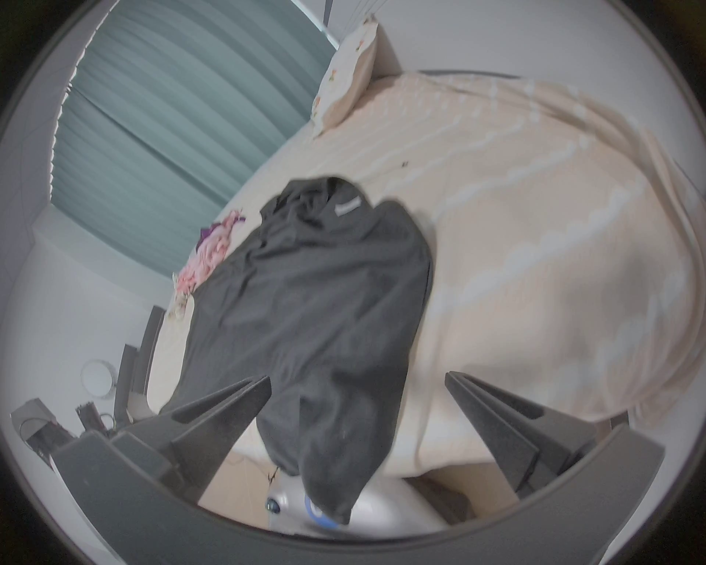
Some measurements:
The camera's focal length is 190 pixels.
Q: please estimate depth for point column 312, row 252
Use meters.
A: Depth: 0.224 meters.
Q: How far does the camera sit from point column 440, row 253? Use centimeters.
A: Its depth is about 13.8 centimeters.
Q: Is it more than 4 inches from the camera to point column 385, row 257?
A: yes
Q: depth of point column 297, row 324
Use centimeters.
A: Close to 18.6 centimeters.
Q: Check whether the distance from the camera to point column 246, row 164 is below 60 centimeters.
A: no
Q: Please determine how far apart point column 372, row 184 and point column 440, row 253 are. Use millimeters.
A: ~149 millimeters
